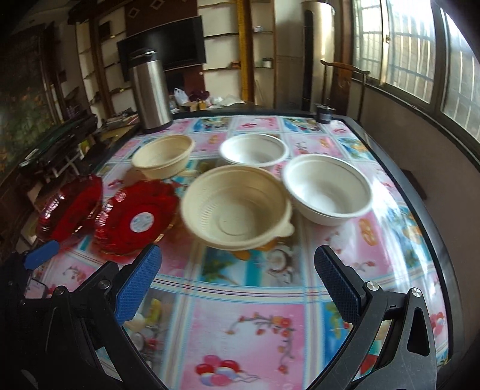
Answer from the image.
Input: Of two statements, 'the stickered red plate near column 138, row 219 is left of the centre' and 'the stickered red plate near column 138, row 219 is right of the centre', which is false, the first or the second?
Output: the second
Input: If this photo were flipped top to bottom, which half would the part of the white bowl near column 327, row 189 appear in, right or left?
Output: right
Input: Suppose the image is mirrored across its horizontal midline. Is the flask then left or right of centre?
Output: left
Input: After the wrist spins the camera 180 degrees about its viewing axis, where does the stickered red plate near column 138, row 219 appear, left or right?
Output: right
Input: Does the left side of the frame lie nearer to the white bowl near column 327, row 189 than the right side does?
Output: no
